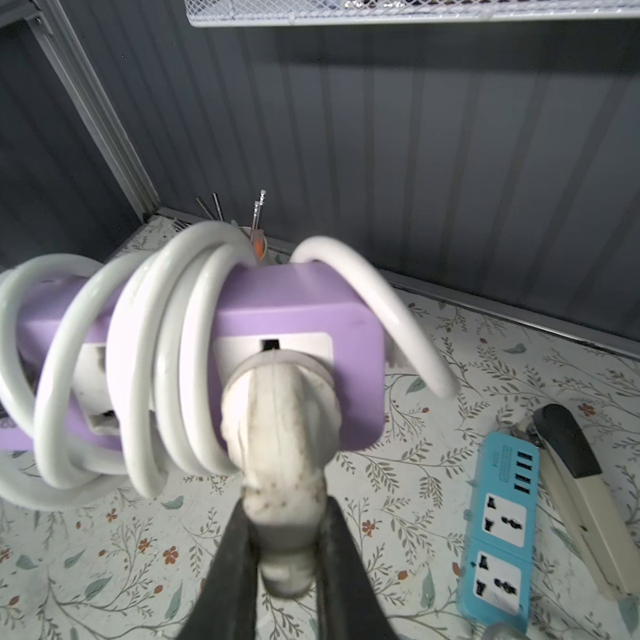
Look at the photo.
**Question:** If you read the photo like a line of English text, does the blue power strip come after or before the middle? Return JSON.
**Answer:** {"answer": "after"}

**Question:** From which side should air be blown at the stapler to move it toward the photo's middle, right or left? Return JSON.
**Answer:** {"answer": "right"}

